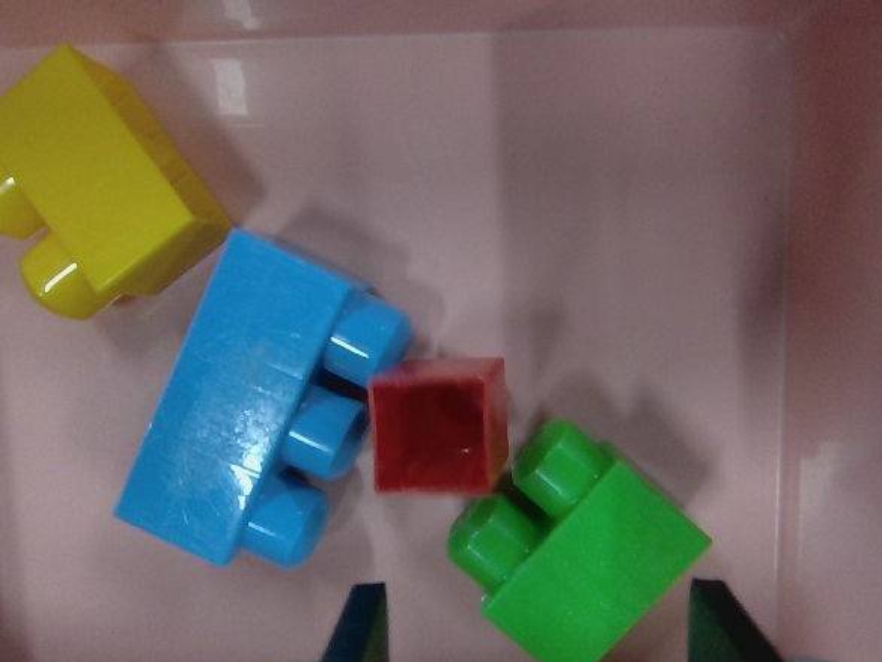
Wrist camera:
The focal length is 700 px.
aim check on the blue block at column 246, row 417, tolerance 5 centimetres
no
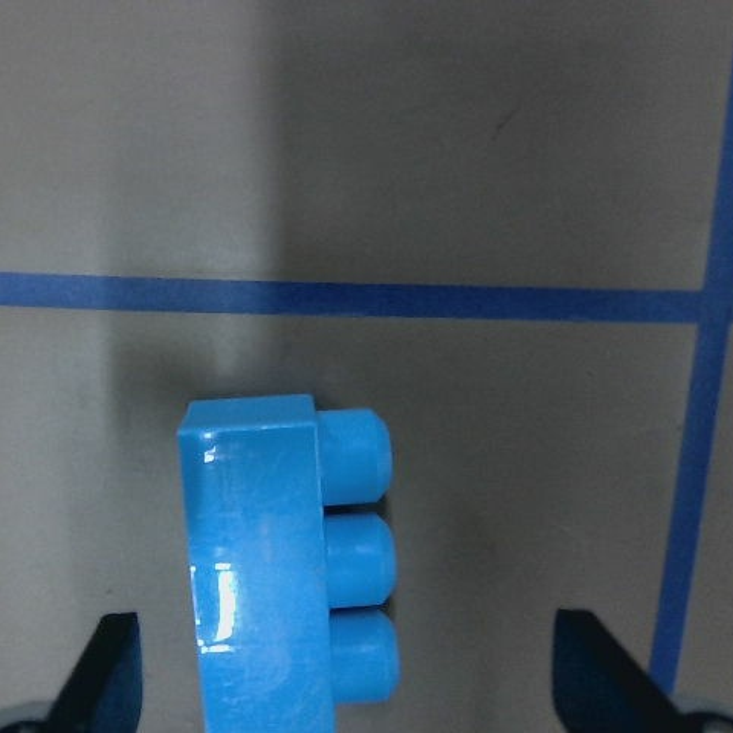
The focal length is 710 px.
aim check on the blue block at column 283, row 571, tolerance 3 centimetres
yes
